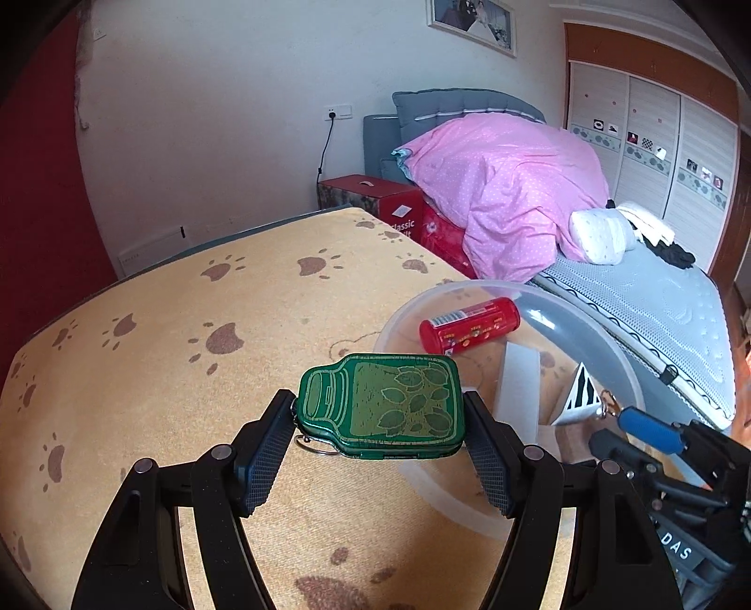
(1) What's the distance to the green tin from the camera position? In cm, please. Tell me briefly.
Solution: The depth of the green tin is 10.2 centimetres.
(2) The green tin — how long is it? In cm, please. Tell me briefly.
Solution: The real-world length of the green tin comes to approximately 6.2 centimetres.
